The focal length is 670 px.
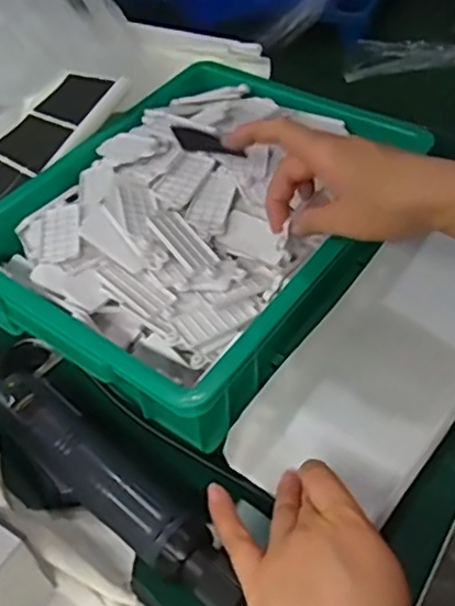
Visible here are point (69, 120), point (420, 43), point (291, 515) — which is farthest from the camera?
point (420, 43)

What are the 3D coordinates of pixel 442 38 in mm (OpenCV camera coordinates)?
(646, -795, 2023)

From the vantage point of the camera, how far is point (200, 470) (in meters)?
0.459

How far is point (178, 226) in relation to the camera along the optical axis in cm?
52.0

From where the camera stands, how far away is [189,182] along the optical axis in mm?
550

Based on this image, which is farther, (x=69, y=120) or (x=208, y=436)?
(x=69, y=120)

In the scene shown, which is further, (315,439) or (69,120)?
(69,120)

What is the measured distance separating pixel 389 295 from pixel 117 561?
0.924ft

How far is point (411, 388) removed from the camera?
497 millimetres

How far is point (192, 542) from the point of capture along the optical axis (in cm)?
40.8

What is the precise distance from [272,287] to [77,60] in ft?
1.177

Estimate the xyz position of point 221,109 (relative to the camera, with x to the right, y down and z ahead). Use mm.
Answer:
(-5, -172, 590)

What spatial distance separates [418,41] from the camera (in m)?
2.020

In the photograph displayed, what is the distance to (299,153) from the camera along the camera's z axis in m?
0.433

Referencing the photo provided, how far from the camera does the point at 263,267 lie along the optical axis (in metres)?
0.517

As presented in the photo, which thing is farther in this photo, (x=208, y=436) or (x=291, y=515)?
(x=208, y=436)

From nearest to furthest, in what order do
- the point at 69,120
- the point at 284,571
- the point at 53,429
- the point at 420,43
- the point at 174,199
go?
the point at 284,571 → the point at 53,429 → the point at 174,199 → the point at 69,120 → the point at 420,43

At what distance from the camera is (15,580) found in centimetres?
41.9

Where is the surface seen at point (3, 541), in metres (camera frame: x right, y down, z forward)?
(-0.122, 0.131, 0.368)

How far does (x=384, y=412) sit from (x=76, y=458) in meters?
0.217

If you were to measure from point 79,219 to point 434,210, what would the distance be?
26.6 cm

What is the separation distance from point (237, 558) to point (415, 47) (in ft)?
6.206

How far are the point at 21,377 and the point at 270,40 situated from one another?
1.819m
